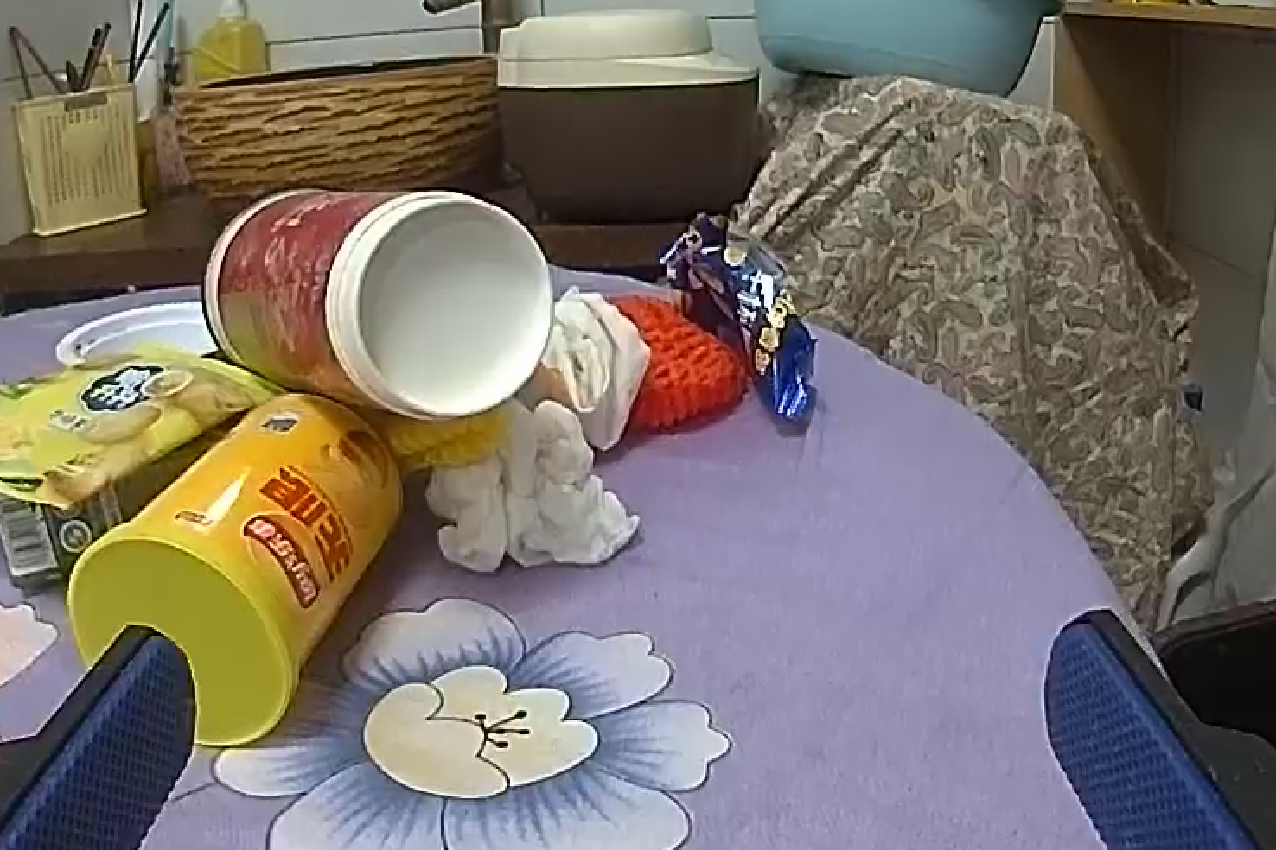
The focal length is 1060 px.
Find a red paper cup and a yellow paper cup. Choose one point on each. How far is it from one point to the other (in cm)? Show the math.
Red paper cup: pixel (410, 301), depth ≈ 29.3 cm
Yellow paper cup: pixel (248, 558), depth ≈ 26.4 cm
Offset across the image ≈ 7.9 cm
Depth offset = 29.3 - 26.4 = 2.9 cm
Distance = √(offset across the image² + depth offset²) = √(7.9² + 2.9²) = 8.4 cm
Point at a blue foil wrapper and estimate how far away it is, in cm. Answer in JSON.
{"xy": [727, 279], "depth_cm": 47.1}
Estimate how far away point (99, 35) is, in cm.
106.2
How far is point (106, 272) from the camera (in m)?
0.98
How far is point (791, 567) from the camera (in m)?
0.36
